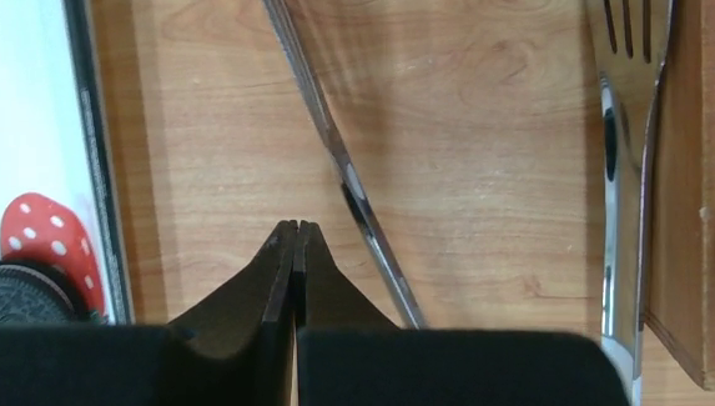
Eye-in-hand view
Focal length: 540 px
distance from camera to the spot at pixel x=25, y=24?
Around 15.8 centimeters.

What's the distance to the spot at pixel x=373, y=104 from the camera position?
Around 16.5 centimeters.

what depth is the spot at pixel x=638, y=74 at
Around 13.3 centimeters.

The spot at pixel x=306, y=21 is less than 27 centimeters from camera, true? Yes or no?
Yes.

Which lies at a shorter distance from the camera: the spot at pixel x=547, y=325 or the spot at pixel x=337, y=315?
The spot at pixel x=337, y=315.

